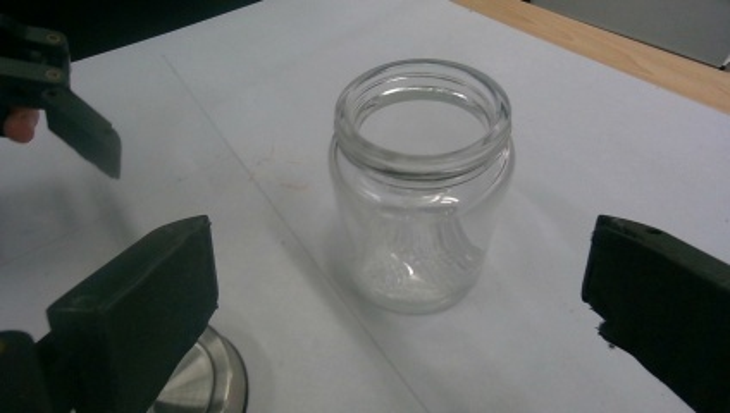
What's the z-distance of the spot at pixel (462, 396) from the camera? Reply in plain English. I'd say 0.164 meters.
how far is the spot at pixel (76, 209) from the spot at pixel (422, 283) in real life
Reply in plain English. I get 0.235 meters.
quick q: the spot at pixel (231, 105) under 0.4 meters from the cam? Yes
